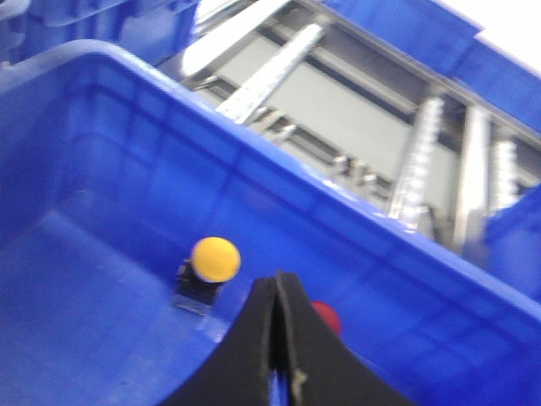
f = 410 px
**Question:** Set the gripper width for the yellow button at (215,255): how wide is it? In m, please.
**Answer:** 0.038 m.

**Question:** depth of the yellow button at (215,255)
In m, please.
**Answer:** 0.321 m.

